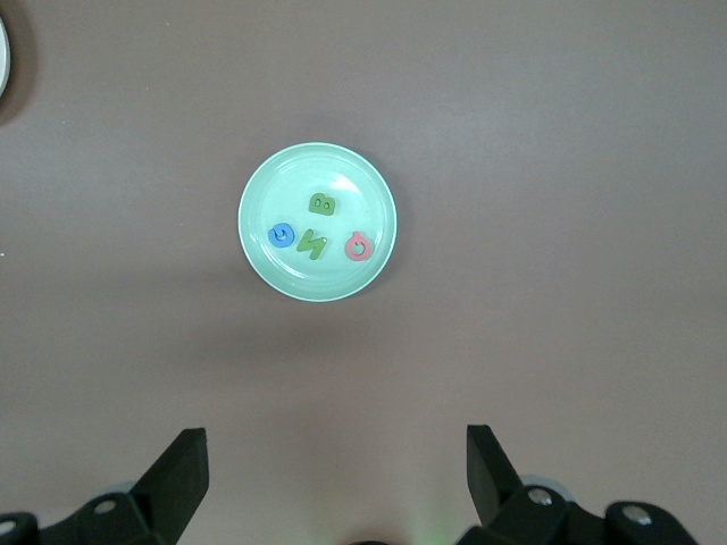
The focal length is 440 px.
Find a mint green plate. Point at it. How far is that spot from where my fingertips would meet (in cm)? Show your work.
Where the fingertips would meet: at (337, 434), depth ≈ 16.4 cm
Mint green plate: at (316, 220), depth ≈ 57.0 cm
Forward = object depth - fingertip depth = 57.0 - 16.4 = 40.6 cm
Right of the fingertips ≈ -5.3 cm
Down from the fingertips ≈ -12.9 cm
Straight-line distance = √(forward² + right² + down²) = √(40.6² + (-5.3)² + (-12.9)²) = 42.9 cm
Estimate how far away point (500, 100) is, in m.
0.538
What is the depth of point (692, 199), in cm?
55.3
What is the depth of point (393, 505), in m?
0.647
